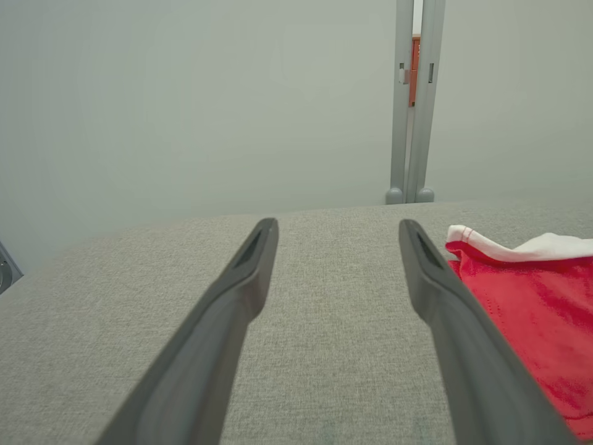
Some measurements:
distance camera point (146, 300)
A. 26.8 cm B. 15.5 cm
-> A. 26.8 cm
Depth of point (301, 174) from the viewer?
A. 67.4 cm B. 44.4 cm
-> A. 67.4 cm
Along the viewing direction, how far away is point (410, 92)?
A. 35.0 cm B. 56.6 cm
-> B. 56.6 cm
